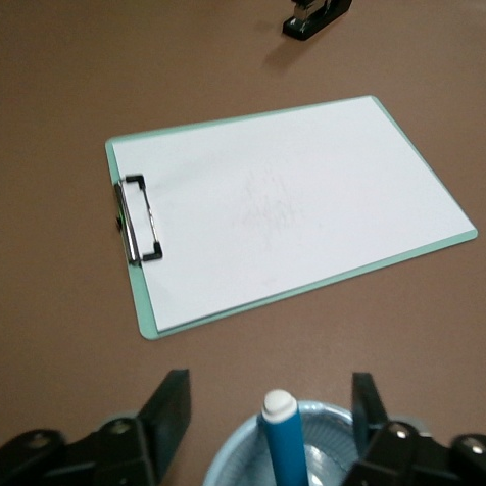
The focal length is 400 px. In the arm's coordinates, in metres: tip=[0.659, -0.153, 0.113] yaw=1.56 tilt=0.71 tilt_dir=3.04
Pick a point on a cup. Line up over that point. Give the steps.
Cup: pixel (323, 417)
Where the gripper would land: (273, 390)
Error right in the picture ≈ 0.023 m
Error up in the picture ≈ -0.006 m
Picture right, in the arm's axes = (cos(yaw), sin(yaw)) = (cos(1.56), sin(1.56)) = (0.011, 1.000)
Picture up, in the arm's axes = (-sin(yaw), cos(yaw)) = (-1.000, 0.011)
Move = error right × picture right + error up × picture up = 0.023 × (0.011, 1.000) + (-0.006) × (-1.000, 0.011) = (0.006, 0.023) m
Target = tip + move = (0.659, -0.153) + (0.006, 0.023) = (0.665, -0.130) m
Length of the move = √(0.006² + 0.023²) = 0.024 m
Lined up before moving (within 0.02 m)? 0.024 ≥ 0.02, so no
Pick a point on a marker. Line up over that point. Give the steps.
Marker: pixel (285, 444)
Where the gripper would land: (273, 390)
Error right in the picture ≈ 0.005 m
Error up in the picture ≈ -0.019 m
Picture right, in the arm's axes = (cos(yaw), sin(yaw)) = (cos(1.56), sin(1.56)) = (0.011, 1.000)
Picture up, in the arm's axes = (-sin(yaw), cos(yaw)) = (-1.000, 0.011)
Move = error right × picture right + error up × picture up = 0.005 × (0.011, 1.000) + (-0.019) × (-1.000, 0.011) = (0.019, 0.005) m
Target = tip + move = (0.659, -0.153) + (0.019, 0.005) = (0.678, -0.148) m
Length of the move = √(0.019² + 0.005²) = 0.01965 m
Lined up before moving (within 0.02 m)? 0.01965 < 0.02, so yes
